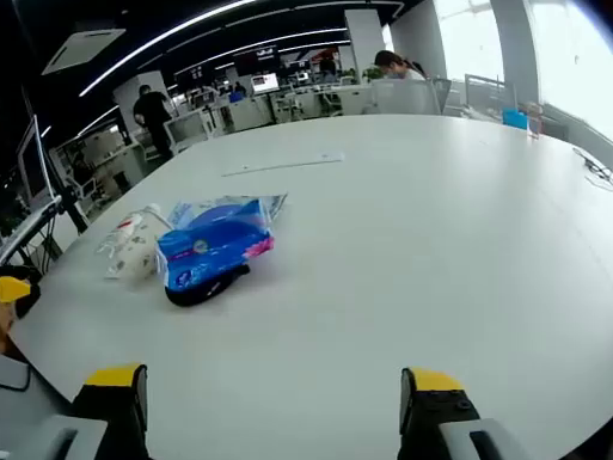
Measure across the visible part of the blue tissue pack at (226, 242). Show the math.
Physical size: about 14.0 cm
Edge pixels: (163, 278), (269, 218)
Apparent size = sqrt((269 - 163)^2 + (278 - 218)^2) = 122 px
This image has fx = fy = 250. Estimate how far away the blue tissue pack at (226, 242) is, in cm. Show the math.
Distance from the camera = focal length * physical size / apparent size = 250 * 14.0 / 122 = 28.7 cm
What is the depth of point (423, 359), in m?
0.162
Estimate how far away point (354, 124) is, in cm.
77.3
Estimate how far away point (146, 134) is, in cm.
341.7
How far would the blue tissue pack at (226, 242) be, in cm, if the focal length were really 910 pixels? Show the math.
Distance from the camera = focal length * physical size / apparent size = 910 * 14.0 / 122 = 104.4 cm
